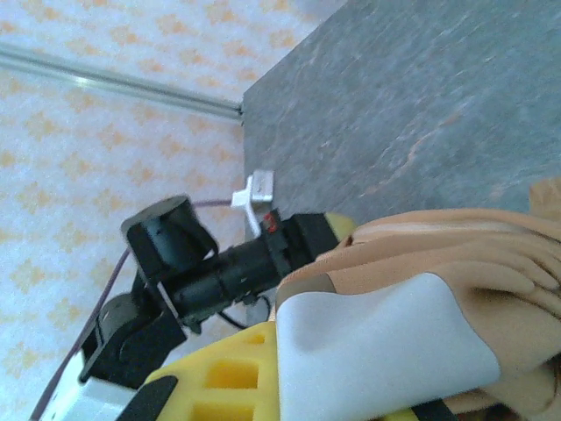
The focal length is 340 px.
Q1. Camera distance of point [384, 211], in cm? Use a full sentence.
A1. Seen from the camera, point [384, 211] lies at a depth of 45.6 cm.

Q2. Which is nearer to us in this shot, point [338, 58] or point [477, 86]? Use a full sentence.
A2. Between point [338, 58] and point [477, 86], the one that comes first in depth is point [477, 86].

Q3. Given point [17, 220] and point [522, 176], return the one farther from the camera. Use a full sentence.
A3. Of point [17, 220] and point [522, 176], the one sitting further away is point [17, 220].

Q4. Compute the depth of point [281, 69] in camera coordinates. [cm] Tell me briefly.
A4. The picture puts point [281, 69] at a depth of 69.1 cm.

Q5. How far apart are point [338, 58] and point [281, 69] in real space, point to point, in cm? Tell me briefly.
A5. Straight-line distance, point [338, 58] to point [281, 69]: 17.4 cm.

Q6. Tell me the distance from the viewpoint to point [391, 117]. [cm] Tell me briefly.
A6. From the lens, point [391, 117] is about 45.4 cm away.

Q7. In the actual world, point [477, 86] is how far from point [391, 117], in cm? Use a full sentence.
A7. The direct distance between point [477, 86] and point [391, 117] works out to 11.2 cm.

